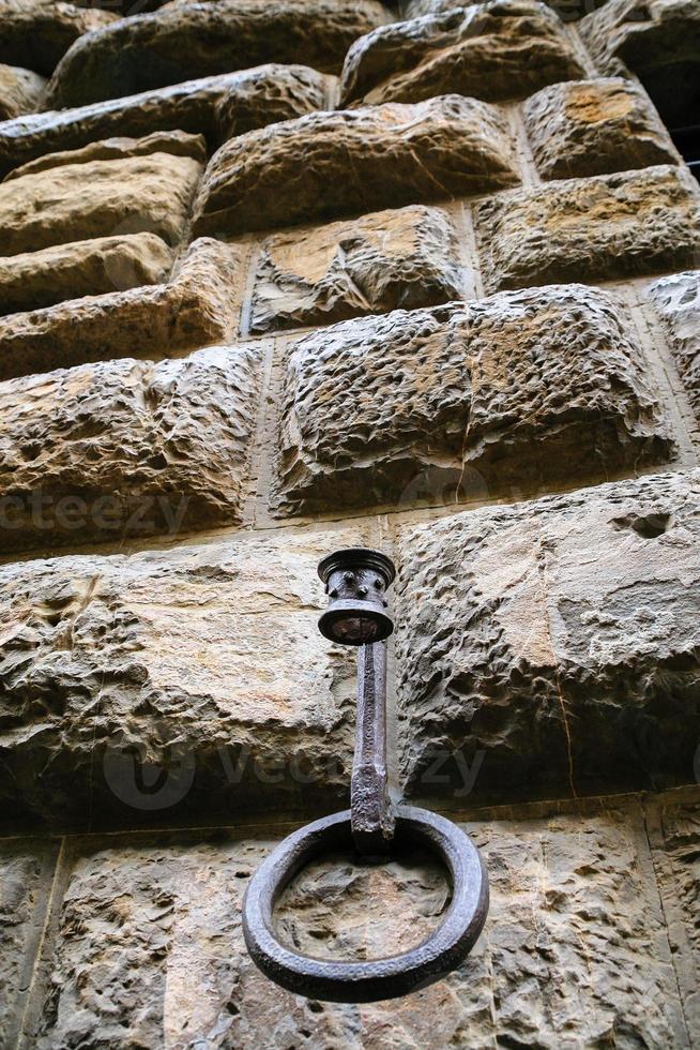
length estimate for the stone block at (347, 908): 0.7 m
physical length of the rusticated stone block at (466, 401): 0.6 m
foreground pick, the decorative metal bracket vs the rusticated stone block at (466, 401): the decorative metal bracket
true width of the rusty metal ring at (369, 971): 0.3 m
